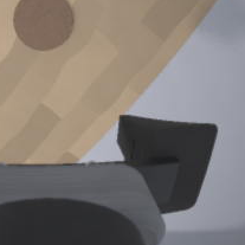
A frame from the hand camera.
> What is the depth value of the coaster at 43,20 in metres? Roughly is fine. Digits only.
0.34
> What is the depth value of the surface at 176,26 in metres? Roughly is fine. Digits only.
0.35
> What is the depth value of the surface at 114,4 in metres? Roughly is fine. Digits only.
0.34
